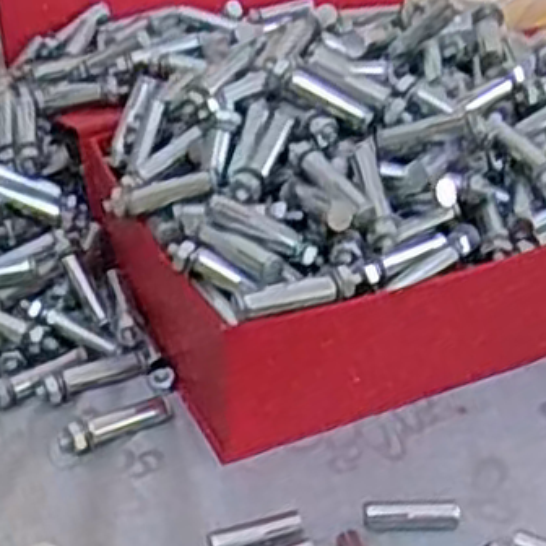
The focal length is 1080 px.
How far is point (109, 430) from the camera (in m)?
0.495
